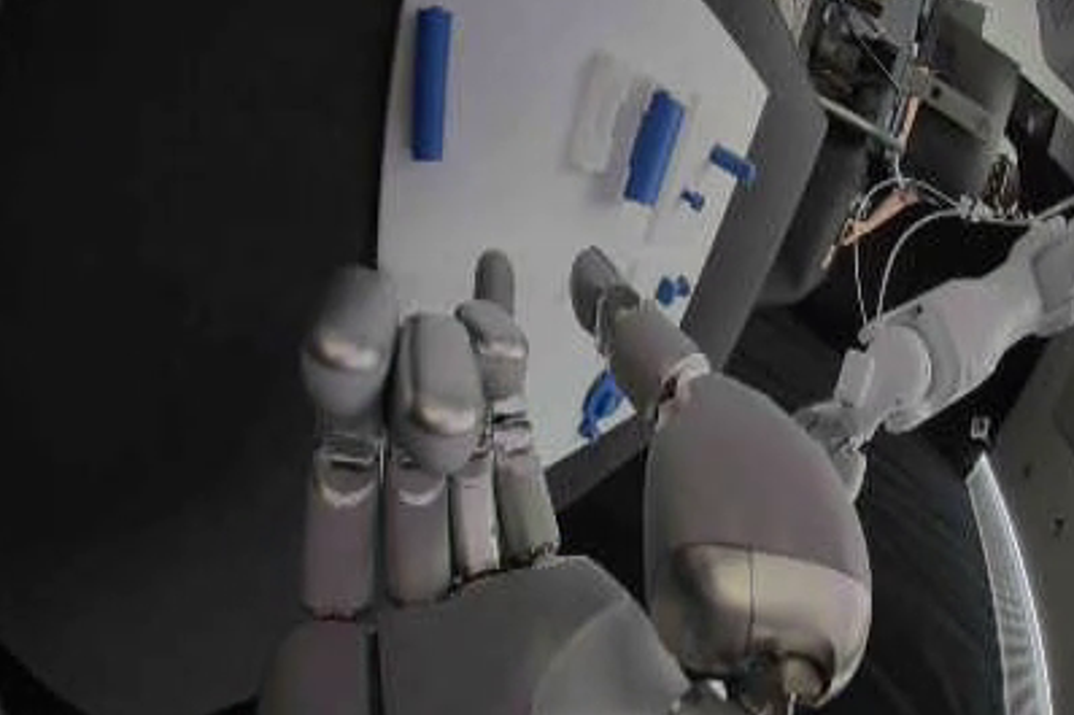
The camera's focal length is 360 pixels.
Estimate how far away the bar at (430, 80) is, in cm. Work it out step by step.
Physical span ≈ 5.0 cm
Opposite edges: (425, 161), (435, 7)
Span in the image = √((435 − 425)² + (161 − 7)²) = 154 px
Depth = focal length × physical span ÷ span in the image = 360 × 5.0 ÷ 154 = 11.7 cm
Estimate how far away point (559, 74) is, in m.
0.17
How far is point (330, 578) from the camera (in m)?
0.07
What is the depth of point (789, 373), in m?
2.03
